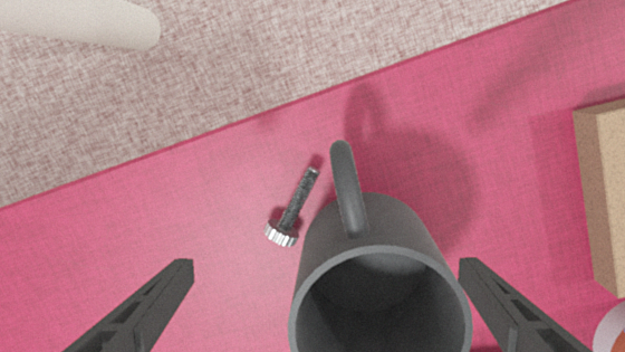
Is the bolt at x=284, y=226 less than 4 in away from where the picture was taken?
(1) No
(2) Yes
(1)

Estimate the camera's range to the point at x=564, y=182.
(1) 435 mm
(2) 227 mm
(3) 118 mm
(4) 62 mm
(2)

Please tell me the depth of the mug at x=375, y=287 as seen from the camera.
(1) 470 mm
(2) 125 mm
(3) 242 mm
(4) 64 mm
(3)

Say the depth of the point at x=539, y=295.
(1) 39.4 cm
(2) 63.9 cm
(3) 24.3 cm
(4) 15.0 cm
(3)

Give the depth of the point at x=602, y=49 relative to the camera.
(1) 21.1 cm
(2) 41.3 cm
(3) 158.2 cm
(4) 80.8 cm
(1)

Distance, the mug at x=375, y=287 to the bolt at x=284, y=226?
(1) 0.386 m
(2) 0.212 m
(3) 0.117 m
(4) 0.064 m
(4)

